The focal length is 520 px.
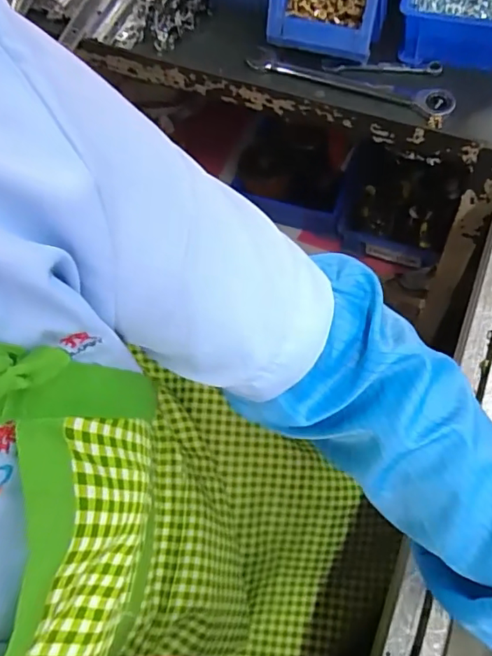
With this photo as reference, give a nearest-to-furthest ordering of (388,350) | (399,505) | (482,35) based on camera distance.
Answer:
(388,350) → (399,505) → (482,35)

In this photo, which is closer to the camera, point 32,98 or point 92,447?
point 32,98

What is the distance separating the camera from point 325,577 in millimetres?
552

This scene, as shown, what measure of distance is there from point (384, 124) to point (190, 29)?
265mm

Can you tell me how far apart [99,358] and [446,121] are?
0.427 meters

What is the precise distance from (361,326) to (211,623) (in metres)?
0.290

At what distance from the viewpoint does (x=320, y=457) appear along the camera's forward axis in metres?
0.539

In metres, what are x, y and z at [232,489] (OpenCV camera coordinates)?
(-0.007, 0.154, 0.523)

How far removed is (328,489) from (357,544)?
0.071m

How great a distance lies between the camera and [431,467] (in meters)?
0.284

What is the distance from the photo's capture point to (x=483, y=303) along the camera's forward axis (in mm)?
430

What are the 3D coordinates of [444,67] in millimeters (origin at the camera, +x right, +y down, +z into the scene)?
(216, -283, 514)

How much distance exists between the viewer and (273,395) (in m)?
0.286

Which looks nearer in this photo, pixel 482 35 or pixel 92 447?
pixel 92 447

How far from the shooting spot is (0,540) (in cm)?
22.2

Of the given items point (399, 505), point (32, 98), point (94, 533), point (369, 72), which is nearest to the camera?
point (32, 98)

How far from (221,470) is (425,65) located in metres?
0.471

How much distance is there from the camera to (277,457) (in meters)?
0.534

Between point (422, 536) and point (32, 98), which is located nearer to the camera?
point (32, 98)

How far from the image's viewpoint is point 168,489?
45.2 cm

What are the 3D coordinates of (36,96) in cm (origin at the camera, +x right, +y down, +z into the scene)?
(-6.5, -7.5, 17.5)

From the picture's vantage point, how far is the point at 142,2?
61.2 centimetres

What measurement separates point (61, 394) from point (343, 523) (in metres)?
0.405
